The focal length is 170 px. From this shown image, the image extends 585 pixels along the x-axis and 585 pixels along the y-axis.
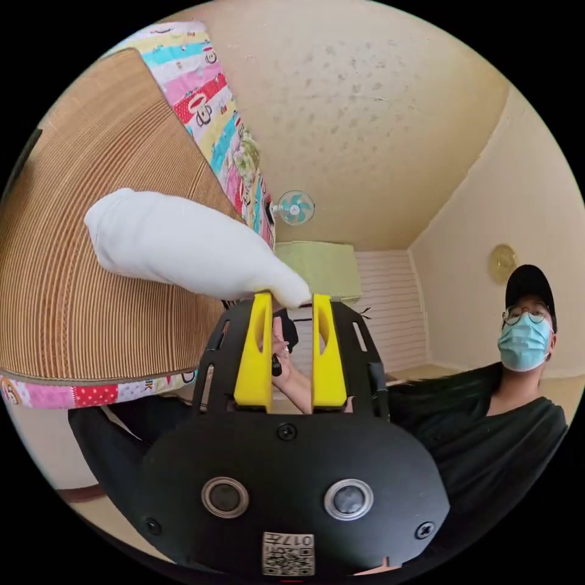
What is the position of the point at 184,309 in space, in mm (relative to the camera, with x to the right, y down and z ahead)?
(-327, 29, 439)

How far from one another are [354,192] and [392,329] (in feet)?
7.67

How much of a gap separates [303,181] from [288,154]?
0.37 metres

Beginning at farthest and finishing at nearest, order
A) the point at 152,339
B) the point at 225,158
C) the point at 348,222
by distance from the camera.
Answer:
the point at 348,222 > the point at 225,158 > the point at 152,339

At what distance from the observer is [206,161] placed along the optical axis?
0.54 m

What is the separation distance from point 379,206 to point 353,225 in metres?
0.49

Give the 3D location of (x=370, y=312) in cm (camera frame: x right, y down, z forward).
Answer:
(131.1, 24.0, 283.2)

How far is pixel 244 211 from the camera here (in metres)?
1.01

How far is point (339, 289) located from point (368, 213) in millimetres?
1196

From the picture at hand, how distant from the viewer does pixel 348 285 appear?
2.64 metres

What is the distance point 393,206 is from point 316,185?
109.6 centimetres

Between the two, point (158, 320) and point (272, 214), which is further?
point (272, 214)

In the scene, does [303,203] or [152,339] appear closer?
[152,339]

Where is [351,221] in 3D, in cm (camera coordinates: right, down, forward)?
(78.6, -108.9, 219.3)

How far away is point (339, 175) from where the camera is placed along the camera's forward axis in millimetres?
1451

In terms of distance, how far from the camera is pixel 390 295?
2881 millimetres

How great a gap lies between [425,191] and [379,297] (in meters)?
1.90

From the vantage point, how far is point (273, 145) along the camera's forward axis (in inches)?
42.93

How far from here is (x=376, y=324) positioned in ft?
9.15

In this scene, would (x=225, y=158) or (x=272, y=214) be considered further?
(x=272, y=214)

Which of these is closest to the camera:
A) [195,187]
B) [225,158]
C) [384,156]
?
[195,187]

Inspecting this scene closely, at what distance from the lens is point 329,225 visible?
2.26m

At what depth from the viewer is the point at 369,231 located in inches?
94.81
